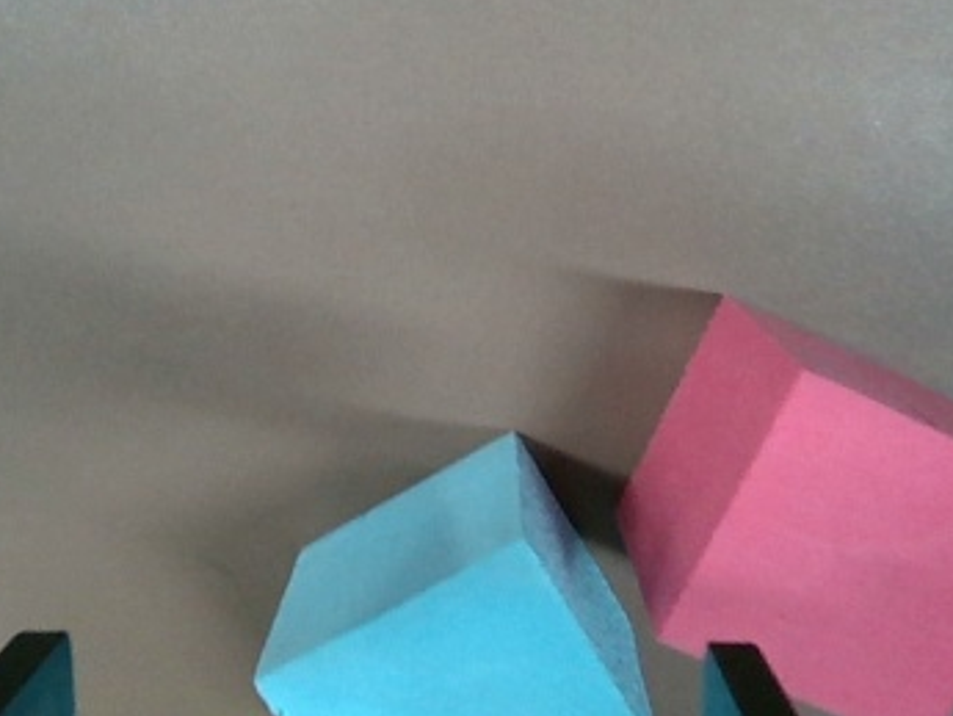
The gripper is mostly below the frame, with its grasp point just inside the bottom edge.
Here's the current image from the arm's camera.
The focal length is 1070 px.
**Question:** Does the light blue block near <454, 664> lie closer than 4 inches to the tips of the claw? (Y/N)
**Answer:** Y

